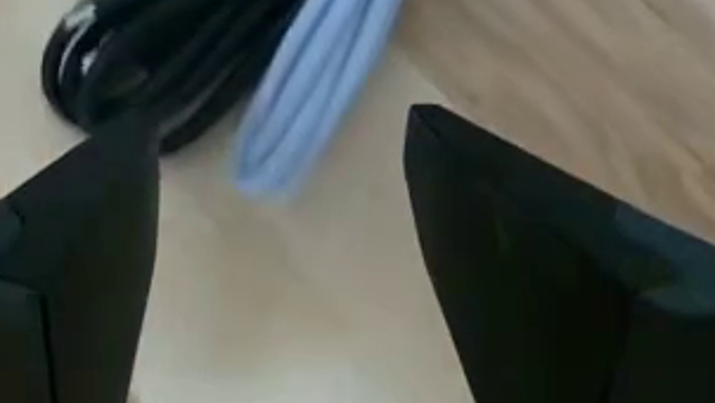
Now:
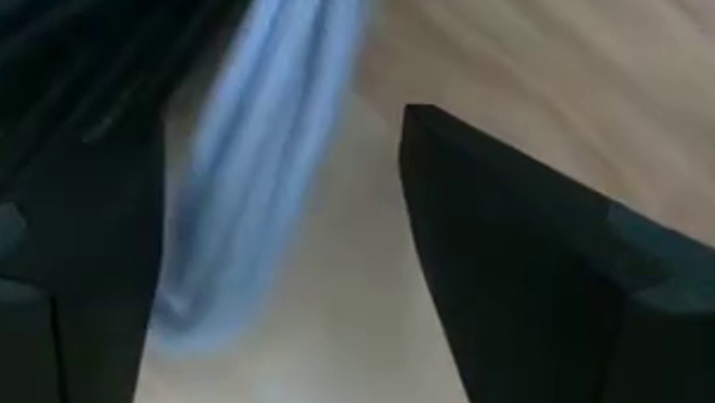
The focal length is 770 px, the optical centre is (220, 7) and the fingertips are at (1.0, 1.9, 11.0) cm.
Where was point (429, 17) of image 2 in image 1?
[470, 10]
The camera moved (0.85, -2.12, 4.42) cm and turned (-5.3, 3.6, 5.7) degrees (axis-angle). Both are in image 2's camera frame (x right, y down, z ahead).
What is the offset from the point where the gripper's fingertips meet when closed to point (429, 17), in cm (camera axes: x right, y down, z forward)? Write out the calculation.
Match in image 1: (470, 10)
Lens distortion: small
Corrected for the turn = (470, 10) rotated by (5.3, -3.6, -5.7) degrees = (414, -83)
Shift in y = -83 - 17 = -100 px
Pixels from centre = -83 - 7 = -90 px
Depth = (focal length * move down - pixels from centre * move ahead) / shift = (770 * (-2.12) - (-90) * 4.42) / (-100) = (-1632.4 - (-397.8)) / (-100) = -1234.6 / (-100) = 12.3 cm
Right of the camera = (x - centre x) * depth / focal length = (429 - 220) * 12.3 / 770 = 3.3 cm
Down from the camera = (y - centre y) * depth / focal length = (17 - 7) * 12.3 / 770 = 0.2 cm
From the fingertips = (right, down, depth) - fingertips = (3.3, 0.2, 12.3) - (1.0, 1.9, 11.0) = (2.3, -1.7, 1.3) cm
Would closing now pinch that exact spot? no
